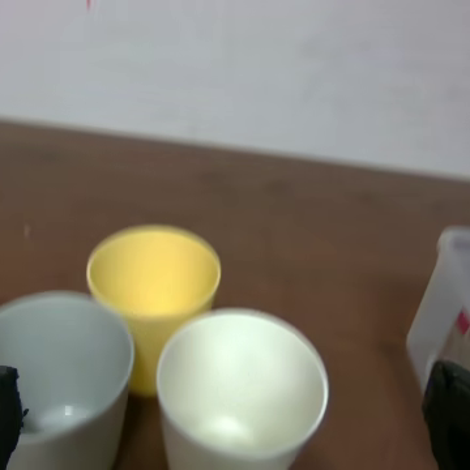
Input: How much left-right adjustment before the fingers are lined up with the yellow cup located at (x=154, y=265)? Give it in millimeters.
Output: 40 left
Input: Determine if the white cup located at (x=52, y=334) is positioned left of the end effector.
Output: Yep
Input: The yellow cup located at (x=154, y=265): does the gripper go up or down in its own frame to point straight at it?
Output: down
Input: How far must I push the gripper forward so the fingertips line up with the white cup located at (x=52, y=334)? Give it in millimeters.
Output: 108
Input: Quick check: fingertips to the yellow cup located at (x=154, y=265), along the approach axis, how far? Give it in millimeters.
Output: 176
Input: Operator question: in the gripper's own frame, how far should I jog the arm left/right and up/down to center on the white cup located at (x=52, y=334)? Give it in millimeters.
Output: 86 left, 74 down
